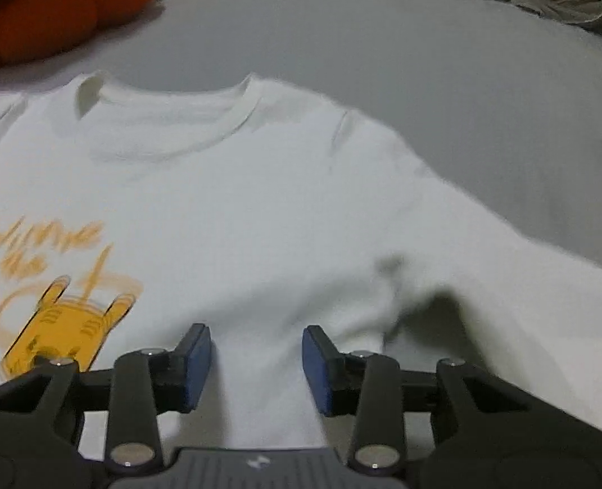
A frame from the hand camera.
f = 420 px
For the point at (239, 312) and the point at (218, 392), which is farther from the camera?
point at (239, 312)

Which is closer to where the photo was taken from, the point at (56, 99) or the point at (51, 407)?
point at (51, 407)

depth check: the point at (132, 378) vs the point at (531, 315), which is farther
point at (531, 315)

Measure the straight-line distance from the point at (51, 407) to the point at (132, 378). Use metres.
0.020

How far from the camera would you say the point at (361, 289) is? Use metres.
0.171

Judging from the image, how far is the point at (361, 289) from the point at (239, 312)? Use metres.
0.051

